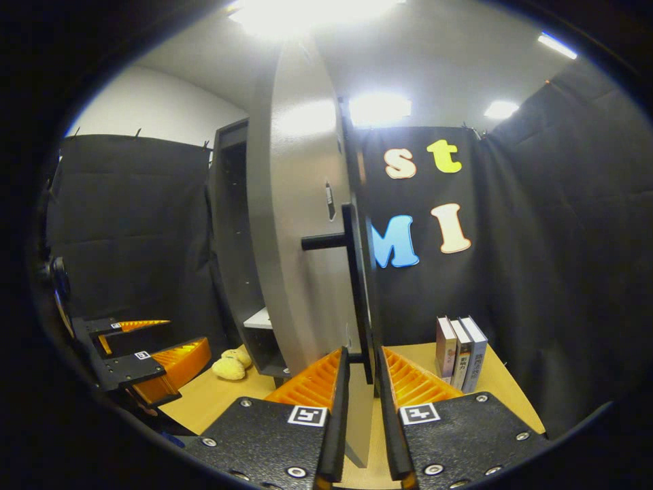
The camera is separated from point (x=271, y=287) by 11.1 centimetres.
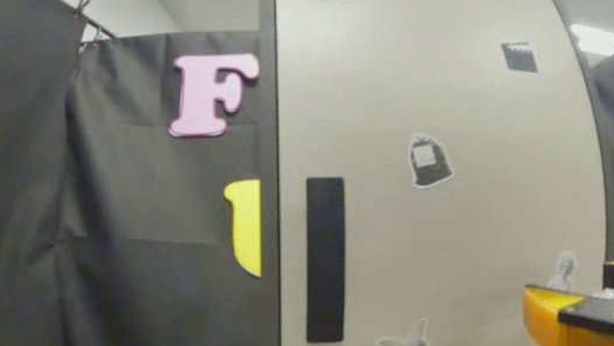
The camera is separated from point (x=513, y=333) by 30.6 centimetres.
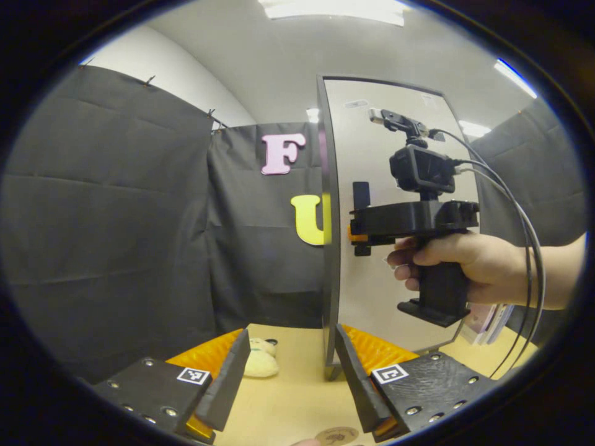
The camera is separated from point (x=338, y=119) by 37.5 centimetres.
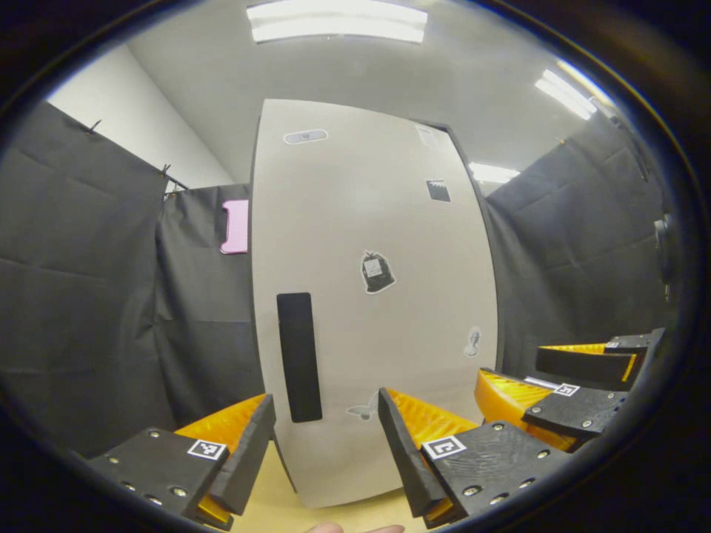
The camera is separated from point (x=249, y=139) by 192.5 centimetres.
